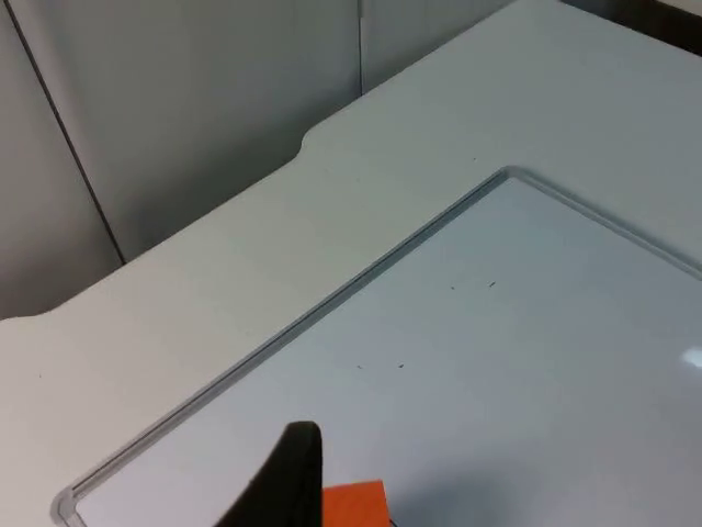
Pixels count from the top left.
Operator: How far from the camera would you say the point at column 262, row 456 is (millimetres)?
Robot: About 562 mm.
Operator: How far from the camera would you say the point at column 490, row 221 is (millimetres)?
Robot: About 731 mm.
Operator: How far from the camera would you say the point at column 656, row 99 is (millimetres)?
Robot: About 869 mm.
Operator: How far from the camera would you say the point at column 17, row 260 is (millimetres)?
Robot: About 713 mm.
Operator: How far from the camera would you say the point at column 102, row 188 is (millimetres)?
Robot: About 733 mm.
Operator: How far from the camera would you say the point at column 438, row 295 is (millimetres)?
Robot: About 665 mm.
